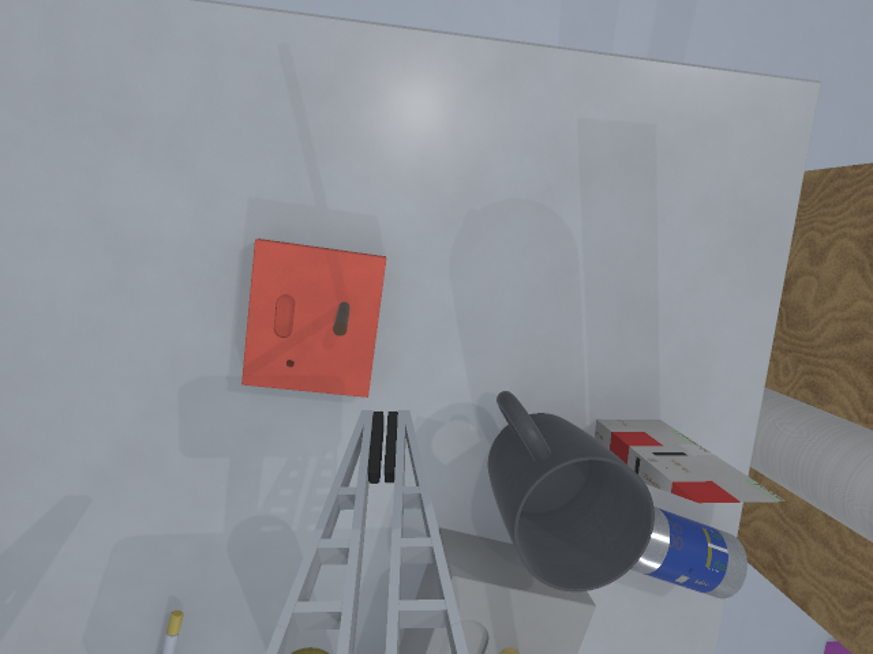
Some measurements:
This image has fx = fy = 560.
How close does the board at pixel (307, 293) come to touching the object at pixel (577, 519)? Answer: ~2.9 inches
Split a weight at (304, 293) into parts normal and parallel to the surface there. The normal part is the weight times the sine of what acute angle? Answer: ~90 degrees
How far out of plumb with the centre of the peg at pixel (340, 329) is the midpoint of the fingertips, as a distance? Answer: ~0.6 inches
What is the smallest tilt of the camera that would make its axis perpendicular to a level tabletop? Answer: ~13 degrees
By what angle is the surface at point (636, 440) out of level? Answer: ~90 degrees
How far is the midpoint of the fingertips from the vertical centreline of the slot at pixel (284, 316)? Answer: ~1.9 inches
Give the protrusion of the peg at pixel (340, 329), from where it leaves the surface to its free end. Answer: ~2.7 inches
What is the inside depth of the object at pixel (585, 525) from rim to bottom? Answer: ~2.8 inches
